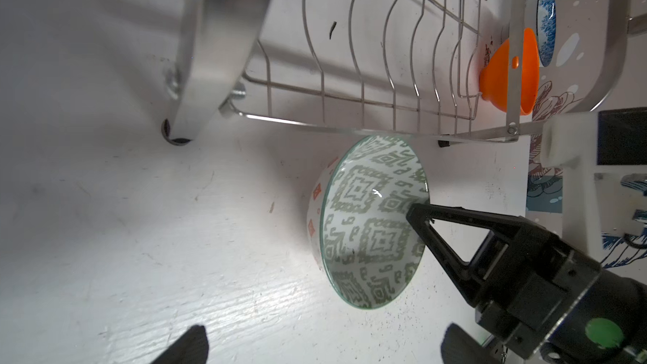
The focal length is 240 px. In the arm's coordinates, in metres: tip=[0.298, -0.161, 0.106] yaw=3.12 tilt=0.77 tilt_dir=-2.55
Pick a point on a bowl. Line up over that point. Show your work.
Bowl: pixel (369, 247)
Where the gripper would land: (235, 269)
Offset right in the image ≈ 0.113 m
Offset up in the image ≈ 0.001 m
Image right, in the arm's axes = (cos(yaw), sin(yaw)) = (cos(3.12), sin(3.12)) = (-1.000, 0.022)
Image up, in the arm's axes = (-sin(yaw), cos(yaw)) = (-0.022, -1.000)
Move = offset right × image right + offset up × image up = 0.113 × (-1.000, 0.022) + 0.001 × (-0.022, -1.000) = (-0.113, 0.001) m
Goal = tip + move = (0.298, -0.161) + (-0.113, 0.001) = (0.185, -0.160) m
Distance to move = √((-0.113)² + 0.001²) = 0.113 m
Lined up before moving (within 0.02 m)? 0.113 ≥ 0.02, so no
